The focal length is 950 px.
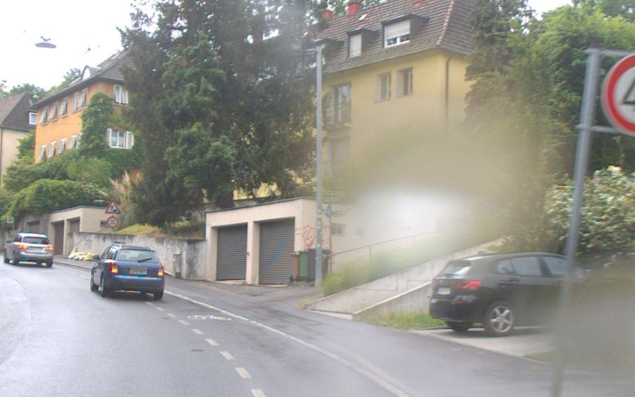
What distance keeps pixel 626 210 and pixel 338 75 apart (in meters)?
32.8

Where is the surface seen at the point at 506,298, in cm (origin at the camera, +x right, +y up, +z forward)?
(344, -173, 1725)

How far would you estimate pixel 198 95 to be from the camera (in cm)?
4134

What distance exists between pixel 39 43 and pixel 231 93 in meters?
22.3

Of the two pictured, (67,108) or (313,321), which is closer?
(313,321)

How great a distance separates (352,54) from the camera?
53147 millimetres

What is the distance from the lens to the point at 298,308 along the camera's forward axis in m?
25.6

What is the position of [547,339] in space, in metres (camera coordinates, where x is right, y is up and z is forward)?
(3.84, -2.25, 15.83)

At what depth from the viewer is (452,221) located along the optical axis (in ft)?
101

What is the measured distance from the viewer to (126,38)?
154 ft

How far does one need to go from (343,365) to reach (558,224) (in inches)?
387

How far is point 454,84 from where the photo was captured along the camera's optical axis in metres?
47.0

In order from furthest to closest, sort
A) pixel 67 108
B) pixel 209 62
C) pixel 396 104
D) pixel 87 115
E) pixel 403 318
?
1. pixel 67 108
2. pixel 87 115
3. pixel 396 104
4. pixel 209 62
5. pixel 403 318

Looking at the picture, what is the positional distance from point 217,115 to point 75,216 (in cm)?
2384

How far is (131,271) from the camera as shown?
26.0 meters

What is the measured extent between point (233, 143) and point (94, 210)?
21.5 meters

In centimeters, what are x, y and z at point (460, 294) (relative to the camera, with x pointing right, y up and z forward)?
(257, -164, 1705)

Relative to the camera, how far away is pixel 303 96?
4736 cm

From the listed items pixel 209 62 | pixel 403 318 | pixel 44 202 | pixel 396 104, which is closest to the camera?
pixel 403 318

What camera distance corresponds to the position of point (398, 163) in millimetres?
48091

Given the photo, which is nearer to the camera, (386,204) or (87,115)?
(386,204)

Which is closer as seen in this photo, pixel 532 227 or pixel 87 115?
pixel 532 227

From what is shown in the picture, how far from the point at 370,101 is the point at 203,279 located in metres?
15.8
